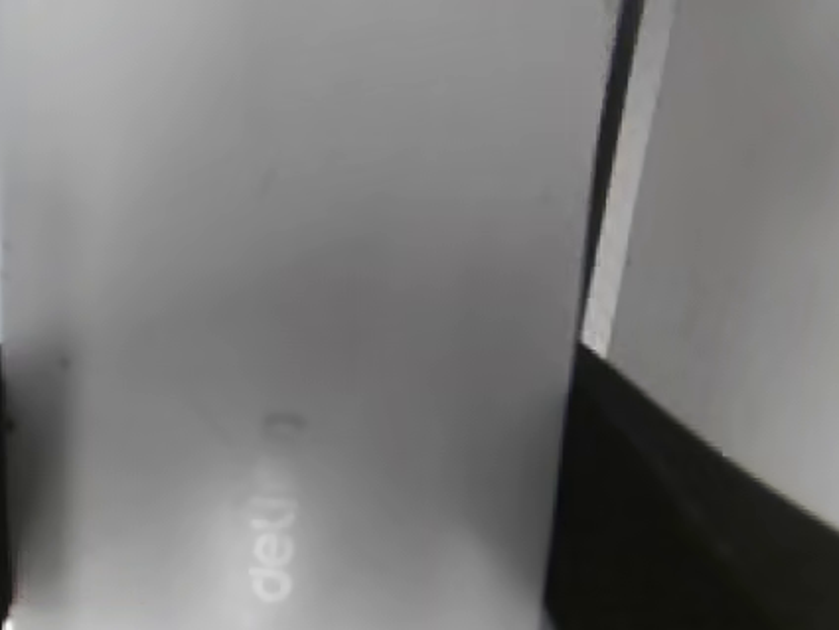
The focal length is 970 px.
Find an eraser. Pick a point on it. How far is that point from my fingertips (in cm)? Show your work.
Where the fingertips would meet: at (275, 402), depth ≈ 12.1 cm
Eraser: at (281, 253), depth ≈ 10.3 cm
Forward = object depth − fingertip depth = 10.3 − 12.1 = -1.8 cm
Right of the fingertips ≈ 0.1 cm
Down from the fingertips ≈ -2.0 cm
Straight-line distance = √(forward² + right² + down²) = √((-1.8)² + 0.1² + (-2.0)²) = 2.7 cm
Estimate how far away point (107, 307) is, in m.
0.105
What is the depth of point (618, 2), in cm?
14.1
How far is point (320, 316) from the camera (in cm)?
10.4
